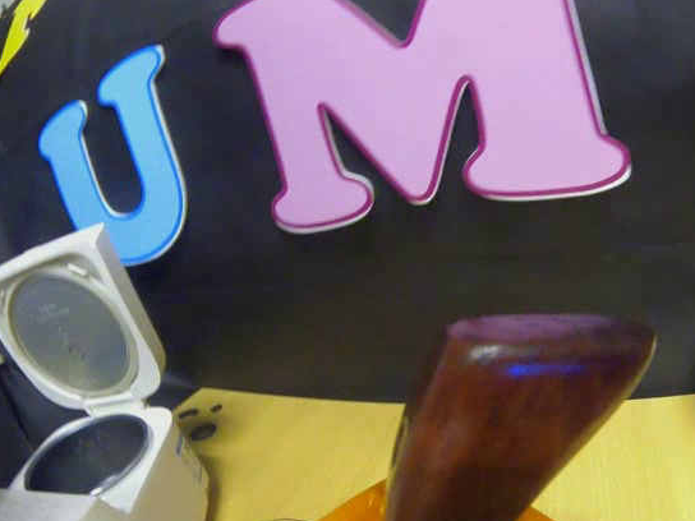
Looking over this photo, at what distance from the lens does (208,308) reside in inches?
22.44

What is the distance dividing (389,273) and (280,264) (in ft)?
0.431

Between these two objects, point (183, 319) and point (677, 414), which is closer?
point (677, 414)

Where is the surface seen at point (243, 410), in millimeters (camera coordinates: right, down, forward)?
(-195, 295, 674)

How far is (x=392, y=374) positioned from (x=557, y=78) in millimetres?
452

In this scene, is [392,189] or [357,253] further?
[357,253]

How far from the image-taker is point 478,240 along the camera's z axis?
1.282 ft

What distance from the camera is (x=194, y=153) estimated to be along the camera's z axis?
17.31 inches

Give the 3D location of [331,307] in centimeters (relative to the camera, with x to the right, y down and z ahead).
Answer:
(-2.0, 6.4, 50.0)

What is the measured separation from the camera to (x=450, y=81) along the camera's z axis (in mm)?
316

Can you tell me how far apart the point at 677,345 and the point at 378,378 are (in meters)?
0.405

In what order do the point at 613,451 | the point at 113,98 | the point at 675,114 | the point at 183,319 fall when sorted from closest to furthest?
the point at 675,114, the point at 613,451, the point at 113,98, the point at 183,319

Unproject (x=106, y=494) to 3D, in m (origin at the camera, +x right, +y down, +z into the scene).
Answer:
(-0.234, 0.224, 0.268)

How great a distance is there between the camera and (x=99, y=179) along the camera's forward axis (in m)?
0.497

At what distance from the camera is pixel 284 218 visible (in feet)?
1.451

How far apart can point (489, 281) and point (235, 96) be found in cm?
35.0

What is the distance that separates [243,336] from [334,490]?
0.919 ft

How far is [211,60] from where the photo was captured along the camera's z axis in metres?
0.379

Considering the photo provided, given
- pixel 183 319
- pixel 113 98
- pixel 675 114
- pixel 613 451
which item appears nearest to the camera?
pixel 675 114

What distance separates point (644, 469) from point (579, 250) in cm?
27.9

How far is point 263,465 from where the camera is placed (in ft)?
1.644

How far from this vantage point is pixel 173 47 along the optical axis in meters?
0.384

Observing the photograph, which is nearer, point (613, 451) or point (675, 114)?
point (675, 114)
